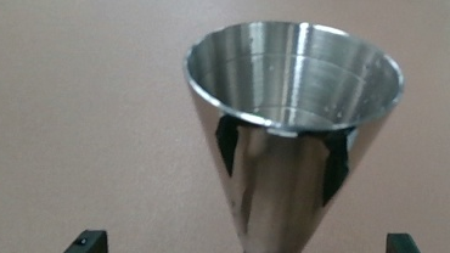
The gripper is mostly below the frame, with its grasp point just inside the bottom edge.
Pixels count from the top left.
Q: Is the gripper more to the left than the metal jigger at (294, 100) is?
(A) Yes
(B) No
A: (A) Yes
